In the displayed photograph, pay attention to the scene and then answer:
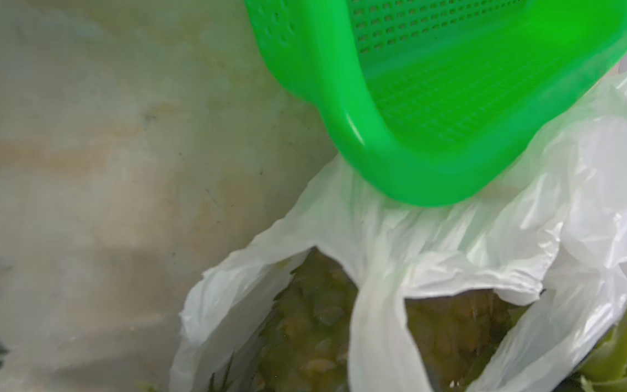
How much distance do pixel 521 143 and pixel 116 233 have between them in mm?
172

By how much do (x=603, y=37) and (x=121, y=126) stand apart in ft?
1.09

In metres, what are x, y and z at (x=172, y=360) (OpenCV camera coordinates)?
(-0.059, 0.067, 0.188)

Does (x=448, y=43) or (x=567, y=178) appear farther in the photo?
(x=448, y=43)

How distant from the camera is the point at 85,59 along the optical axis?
147mm

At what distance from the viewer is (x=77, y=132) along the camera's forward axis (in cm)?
15.0

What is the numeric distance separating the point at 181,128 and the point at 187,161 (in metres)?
0.01

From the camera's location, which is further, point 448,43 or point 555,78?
point 448,43

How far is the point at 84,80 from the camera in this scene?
14.8 cm

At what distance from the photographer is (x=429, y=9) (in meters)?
0.24

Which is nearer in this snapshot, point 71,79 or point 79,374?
point 71,79

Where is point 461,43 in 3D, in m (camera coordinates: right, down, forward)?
(0.112, -0.108, 0.257)

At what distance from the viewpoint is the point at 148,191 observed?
0.548 feet

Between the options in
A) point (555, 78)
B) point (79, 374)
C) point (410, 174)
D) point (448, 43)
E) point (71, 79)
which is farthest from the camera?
point (448, 43)

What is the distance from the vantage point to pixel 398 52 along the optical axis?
0.23 m

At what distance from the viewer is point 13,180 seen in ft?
0.47

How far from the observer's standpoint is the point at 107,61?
0.15m

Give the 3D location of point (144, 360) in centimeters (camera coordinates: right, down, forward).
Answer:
(-6.7, 6.3, 18.1)

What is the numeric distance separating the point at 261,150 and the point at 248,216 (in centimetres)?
3.1

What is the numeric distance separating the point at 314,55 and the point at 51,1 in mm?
96

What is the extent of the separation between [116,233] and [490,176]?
149 mm

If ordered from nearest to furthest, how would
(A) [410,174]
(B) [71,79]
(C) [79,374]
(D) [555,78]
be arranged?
1. (A) [410,174]
2. (B) [71,79]
3. (C) [79,374]
4. (D) [555,78]

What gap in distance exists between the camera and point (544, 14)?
306mm
